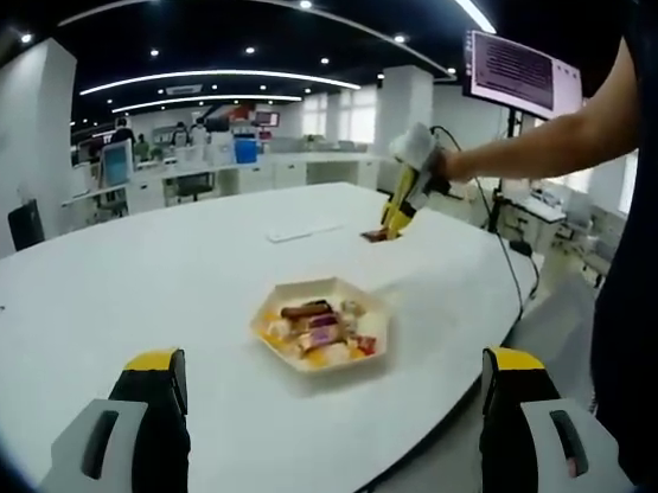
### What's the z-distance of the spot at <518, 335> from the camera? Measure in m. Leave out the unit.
0.35

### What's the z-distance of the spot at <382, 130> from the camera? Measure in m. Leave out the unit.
4.53

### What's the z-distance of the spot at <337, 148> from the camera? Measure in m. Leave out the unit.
4.69

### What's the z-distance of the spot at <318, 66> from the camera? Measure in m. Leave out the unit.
4.57

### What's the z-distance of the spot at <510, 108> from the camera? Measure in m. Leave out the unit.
0.69

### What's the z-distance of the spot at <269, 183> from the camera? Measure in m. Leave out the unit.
2.63

